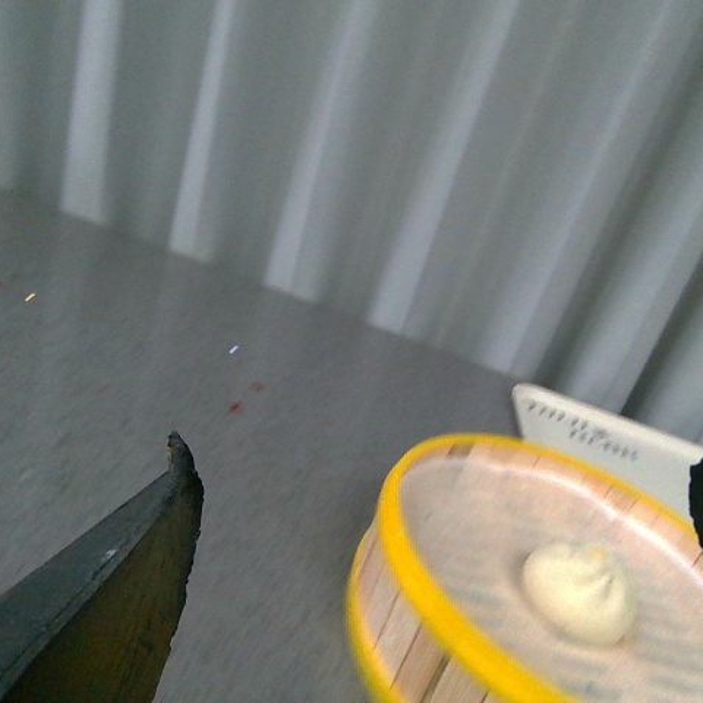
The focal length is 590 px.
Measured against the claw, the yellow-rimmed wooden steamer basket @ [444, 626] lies right.
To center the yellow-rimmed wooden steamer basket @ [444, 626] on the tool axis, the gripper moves 1.3 centimeters to the right and 12.8 centimeters down.
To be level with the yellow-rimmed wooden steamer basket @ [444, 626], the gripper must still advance 6.3 centimeters.
